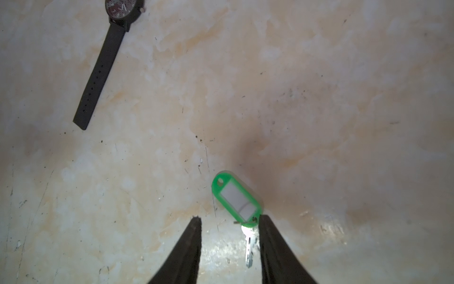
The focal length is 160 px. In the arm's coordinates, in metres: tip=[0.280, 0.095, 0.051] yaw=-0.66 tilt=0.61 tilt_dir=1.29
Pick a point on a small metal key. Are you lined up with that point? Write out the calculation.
Small metal key: pixel (251, 232)
Going straight down, the gripper lands at: (239, 208)
Error right in the image ~ 0.009 m
Error up in the image ~ -0.018 m
Image right, in the arm's axes = (cos(yaw), sin(yaw)) = (cos(-0.66), sin(-0.66)) = (0.790, -0.613)
Image up, in the arm's axes = (-sin(yaw), cos(yaw)) = (0.613, 0.790)
Move = error right * image right + error up * image up = 0.009 * (0.790, -0.613) + (-0.018) * (0.613, 0.790) = (-0.004, -0.020) m
Goal = tip + move = (0.280, 0.095) + (-0.004, -0.020) = (0.276, 0.075) m
Length of the move = sqrt((-0.004)**2 + (-0.020)**2) = 0.02040 m
Lined up (within 0.02 m)? 0.02040 >= 0.02, so no
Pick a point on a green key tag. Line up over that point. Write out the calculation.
Green key tag: pixel (230, 193)
Going straight down, the gripper lands at: (239, 208)
Error right in the image ~ -0.007 m
Error up in the image ~ 0.011 m
Image right, in the arm's axes = (cos(yaw), sin(yaw)) = (cos(-0.66), sin(-0.66)) = (0.790, -0.613)
Image up, in the arm's axes = (-sin(yaw), cos(yaw)) = (0.613, 0.790)
Move = error right * image right + error up * image up = -0.007 * (0.790, -0.613) + 0.011 * (0.613, 0.790) = (0.001, 0.013) m
Goal = tip + move = (0.280, 0.095) + (0.001, 0.013) = (0.281, 0.108) m
Length of the move = sqrt(0.001**2 + 0.013**2) = 0.013 m
Lined up before the move (within 0.02 m)? 0.013 < 0.02, so yes
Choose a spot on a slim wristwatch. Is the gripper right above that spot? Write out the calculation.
Slim wristwatch: pixel (123, 11)
Going straight down, the gripper lands at: (239, 208)
Error right in the image ~ -0.112 m
Error up in the image ~ 0.175 m
Image right, in the arm's axes = (cos(yaw), sin(yaw)) = (cos(-0.66), sin(-0.66)) = (0.790, -0.613)
Image up, in the arm's axes = (-sin(yaw), cos(yaw)) = (0.613, 0.790)
Move = error right * image right + error up * image up = -0.112 * (0.790, -0.613) + 0.175 * (0.613, 0.790) = (0.019, 0.207) m
Goal = tip + move = (0.280, 0.095) + (0.019, 0.207) = (0.299, 0.302) m
Length of the move = sqrt(0.019**2 + 0.207**2) = 0.208 m
Lined up (within 0.02 m)? 0.208 >= 0.02, so no
